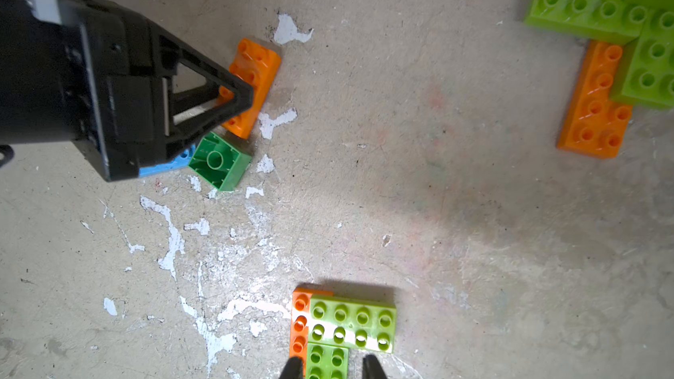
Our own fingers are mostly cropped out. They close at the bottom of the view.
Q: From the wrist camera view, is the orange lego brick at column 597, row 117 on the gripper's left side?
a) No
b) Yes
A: a) No
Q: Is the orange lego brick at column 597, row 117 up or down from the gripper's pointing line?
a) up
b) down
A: a) up
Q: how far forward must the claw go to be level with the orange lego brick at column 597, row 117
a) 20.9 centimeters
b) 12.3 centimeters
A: b) 12.3 centimeters
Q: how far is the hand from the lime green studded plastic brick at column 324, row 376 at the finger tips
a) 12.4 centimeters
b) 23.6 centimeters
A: a) 12.4 centimeters
